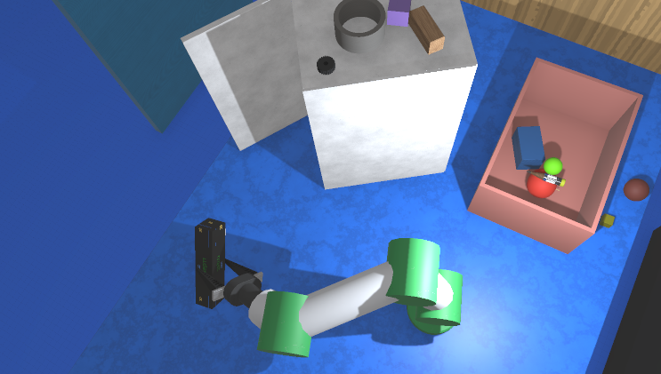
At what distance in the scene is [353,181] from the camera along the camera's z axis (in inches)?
54.18

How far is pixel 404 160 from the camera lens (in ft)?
4.24

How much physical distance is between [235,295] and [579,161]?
3.084ft

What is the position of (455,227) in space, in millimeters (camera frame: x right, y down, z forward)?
(313, 103, 1335)

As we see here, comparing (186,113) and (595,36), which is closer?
(595,36)

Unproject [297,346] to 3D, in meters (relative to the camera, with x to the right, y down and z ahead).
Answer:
(-0.057, 0.278, 0.925)

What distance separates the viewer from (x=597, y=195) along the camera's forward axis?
3.977ft

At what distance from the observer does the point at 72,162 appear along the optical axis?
249.9 centimetres

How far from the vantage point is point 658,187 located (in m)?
2.24

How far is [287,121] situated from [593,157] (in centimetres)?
81.3

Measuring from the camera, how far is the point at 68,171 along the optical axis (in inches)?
97.77

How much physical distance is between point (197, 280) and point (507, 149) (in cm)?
85.2

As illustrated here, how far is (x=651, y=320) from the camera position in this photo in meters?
1.79

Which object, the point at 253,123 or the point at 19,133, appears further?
the point at 19,133

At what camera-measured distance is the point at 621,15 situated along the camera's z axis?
4.910ft

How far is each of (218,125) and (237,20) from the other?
150.7cm

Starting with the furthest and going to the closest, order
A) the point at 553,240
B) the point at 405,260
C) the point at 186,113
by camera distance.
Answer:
the point at 186,113 → the point at 553,240 → the point at 405,260
